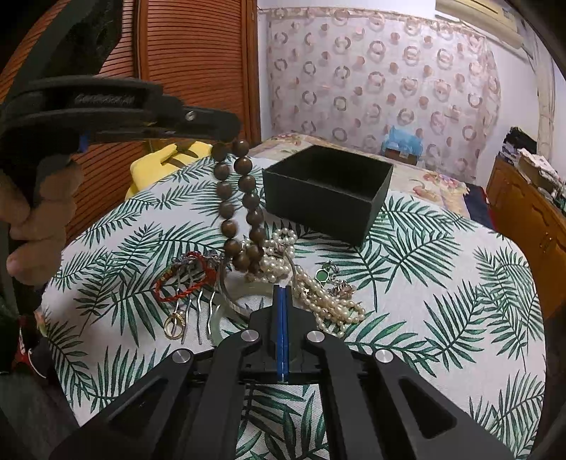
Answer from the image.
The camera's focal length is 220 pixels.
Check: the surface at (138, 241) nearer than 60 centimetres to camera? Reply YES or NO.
YES
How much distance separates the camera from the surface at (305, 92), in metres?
about 1.811 metres
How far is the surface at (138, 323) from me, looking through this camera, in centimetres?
about 15.5 centimetres
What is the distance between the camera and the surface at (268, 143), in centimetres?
about 130.0 centimetres
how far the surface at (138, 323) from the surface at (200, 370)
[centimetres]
about 13.9 centimetres
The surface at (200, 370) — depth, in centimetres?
about 6.4 centimetres
